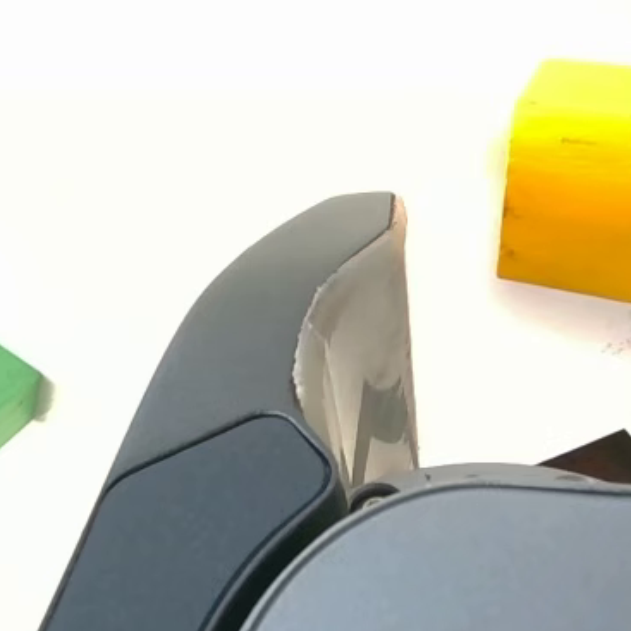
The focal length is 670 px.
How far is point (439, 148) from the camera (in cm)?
18.6
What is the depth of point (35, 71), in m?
0.221
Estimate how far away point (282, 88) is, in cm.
19.3
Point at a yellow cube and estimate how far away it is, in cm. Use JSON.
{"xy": [616, 157], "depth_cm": 12.9}
